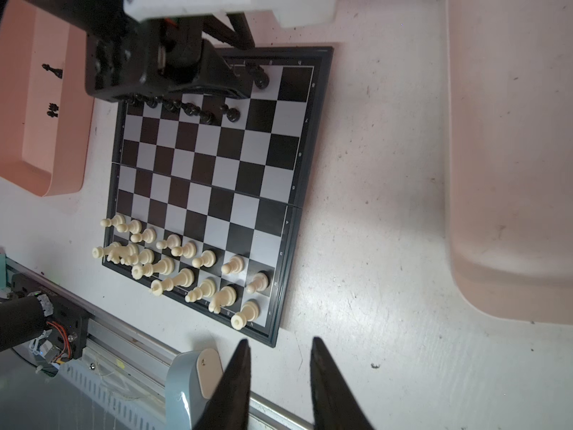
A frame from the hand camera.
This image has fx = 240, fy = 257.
In the direction the gripper is pointing, how far off is the white tray @ <542, 186>, in centimeters? Round it. Write numbers in words. -> nine centimetres
What would it take, sideways and vertically, for the arm to point at the white tray @ <542, 186>, in centimeters? Round it. Write numbers in words. -> right: eighteen centimetres; up: three centimetres
